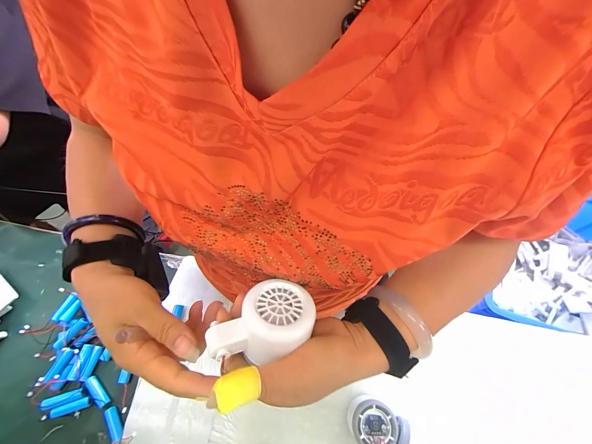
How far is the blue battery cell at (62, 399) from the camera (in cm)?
38.4
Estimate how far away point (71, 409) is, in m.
0.378
